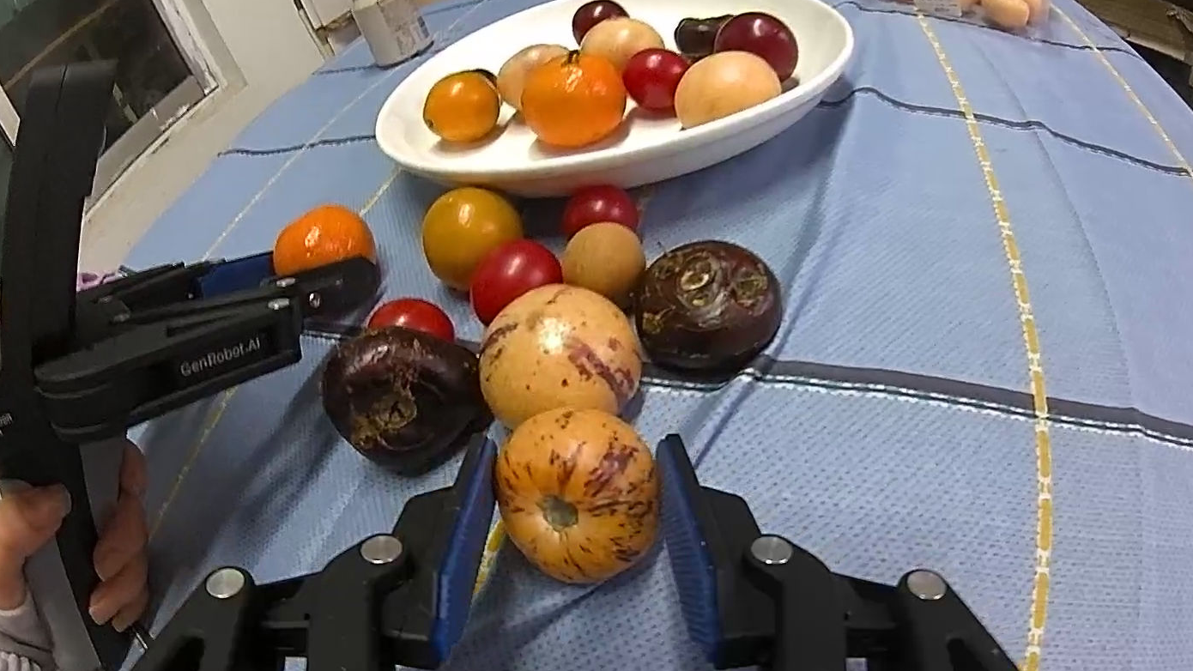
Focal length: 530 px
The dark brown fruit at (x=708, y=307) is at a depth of 0.140 m.
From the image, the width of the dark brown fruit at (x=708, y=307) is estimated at 0.042 m.
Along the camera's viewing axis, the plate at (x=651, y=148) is 0.165 m out.
